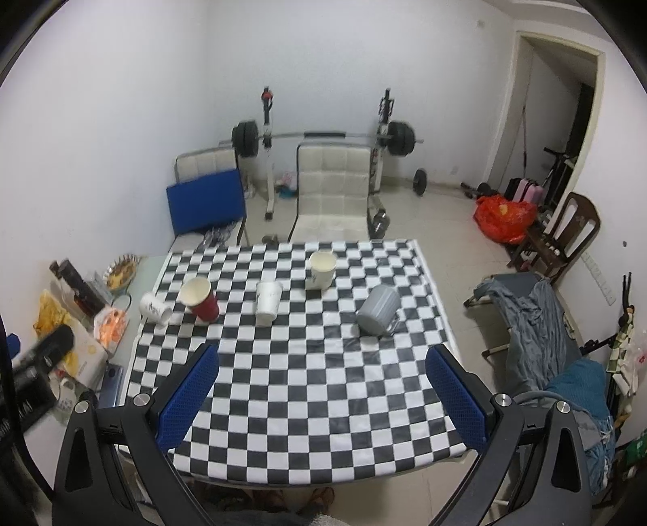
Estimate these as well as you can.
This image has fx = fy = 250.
the grey mug at (377,310) or the surface at (474,412) nearer camera = The surface at (474,412)
red cup pixel = (200,298)
sensor-to-surface at (277,95) distance = 70.6in
the white paper cup at (268,302) depth value = 24.1in
closest between the checkered table at (307,376) and the surface at (457,313) = The checkered table at (307,376)
